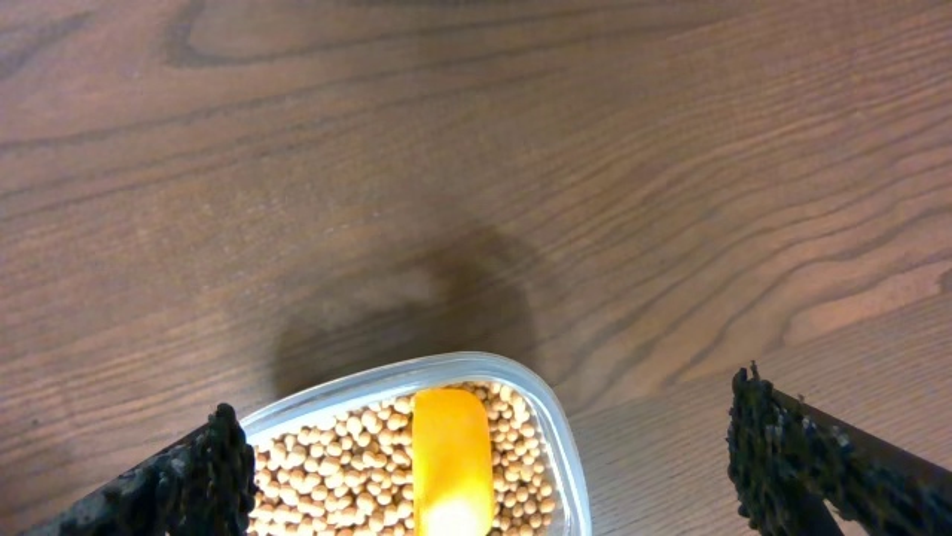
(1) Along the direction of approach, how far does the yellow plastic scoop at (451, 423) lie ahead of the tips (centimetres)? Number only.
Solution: 8.0
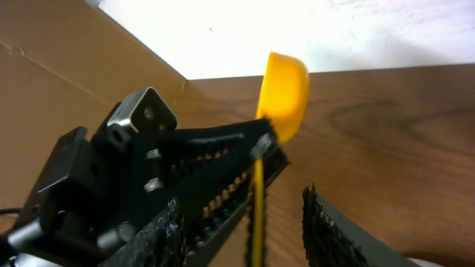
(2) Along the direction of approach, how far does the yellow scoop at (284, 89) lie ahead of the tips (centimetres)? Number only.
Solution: 6.5
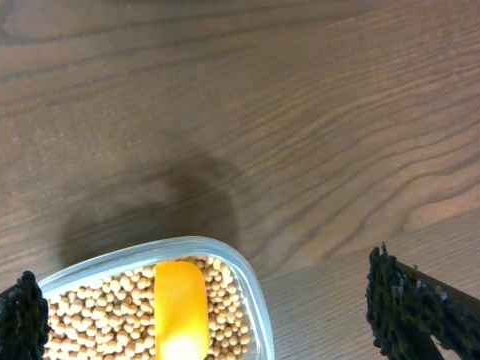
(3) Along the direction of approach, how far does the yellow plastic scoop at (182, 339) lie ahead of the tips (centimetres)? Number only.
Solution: 5.6
